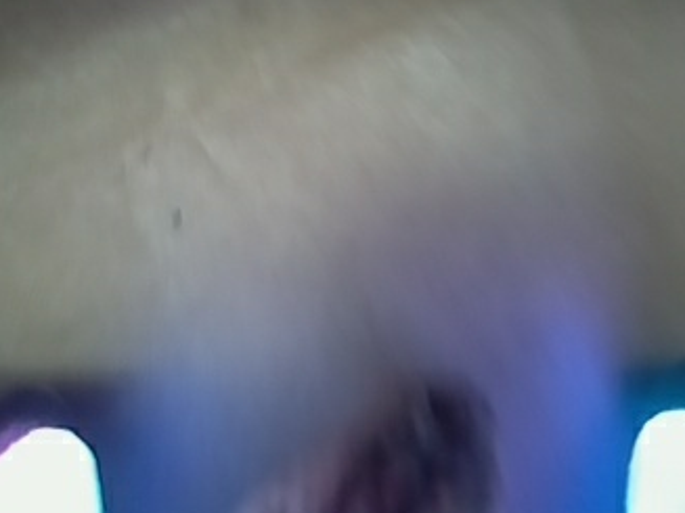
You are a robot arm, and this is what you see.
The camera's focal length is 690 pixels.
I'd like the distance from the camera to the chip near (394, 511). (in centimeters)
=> 8.2
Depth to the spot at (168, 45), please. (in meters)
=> 0.087
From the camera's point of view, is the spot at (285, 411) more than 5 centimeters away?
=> Yes.
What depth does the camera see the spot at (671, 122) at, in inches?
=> 3.2
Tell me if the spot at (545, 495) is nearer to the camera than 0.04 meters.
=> No.
